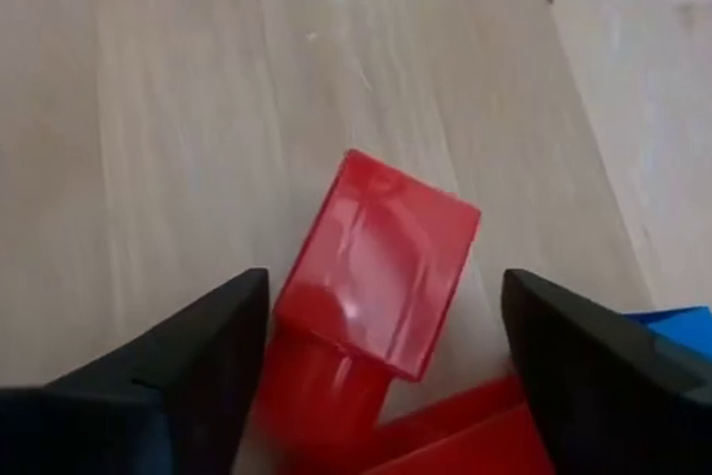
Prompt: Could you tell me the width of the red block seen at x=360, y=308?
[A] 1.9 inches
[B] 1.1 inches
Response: B

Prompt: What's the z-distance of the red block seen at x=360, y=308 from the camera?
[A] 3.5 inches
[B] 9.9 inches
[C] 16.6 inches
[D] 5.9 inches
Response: A

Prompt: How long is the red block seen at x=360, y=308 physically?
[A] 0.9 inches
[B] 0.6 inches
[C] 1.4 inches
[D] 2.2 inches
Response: D

